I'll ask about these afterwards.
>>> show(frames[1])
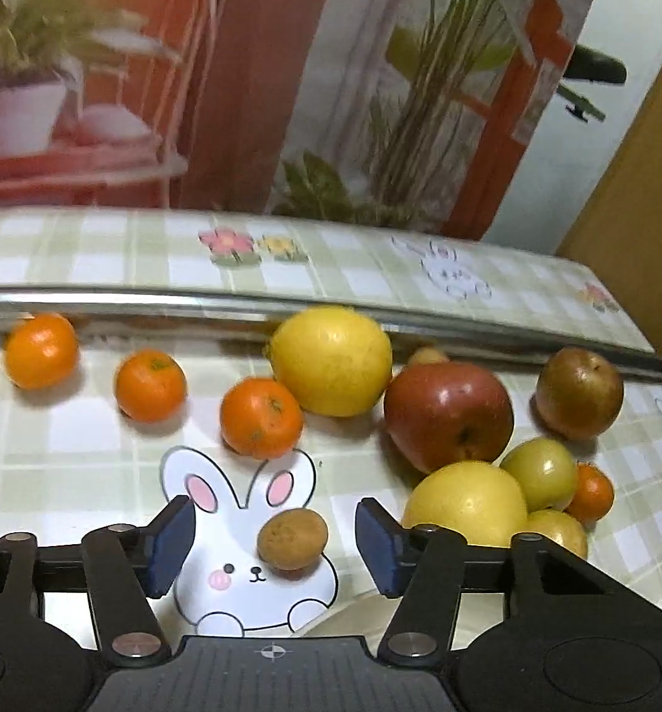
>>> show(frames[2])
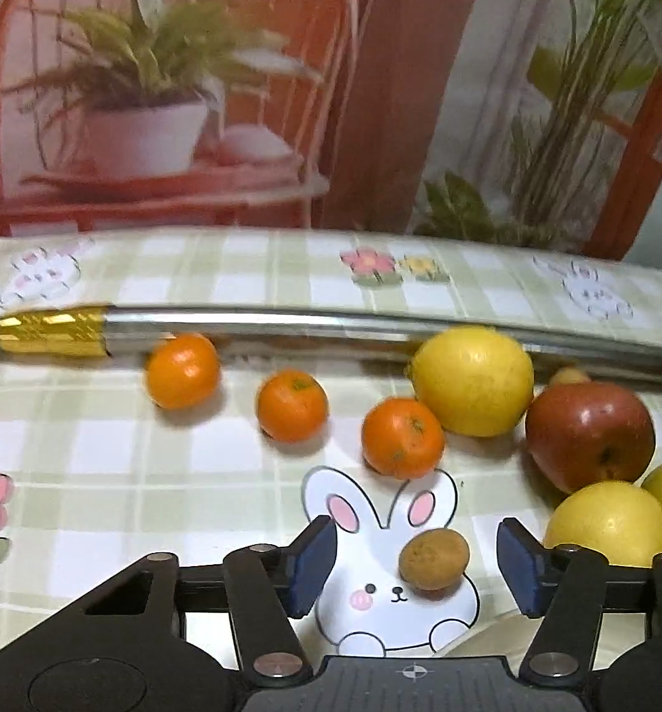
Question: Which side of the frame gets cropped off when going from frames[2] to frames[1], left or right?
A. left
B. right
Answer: A.

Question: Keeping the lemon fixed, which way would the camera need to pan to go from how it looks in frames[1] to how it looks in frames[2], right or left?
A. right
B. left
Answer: B.

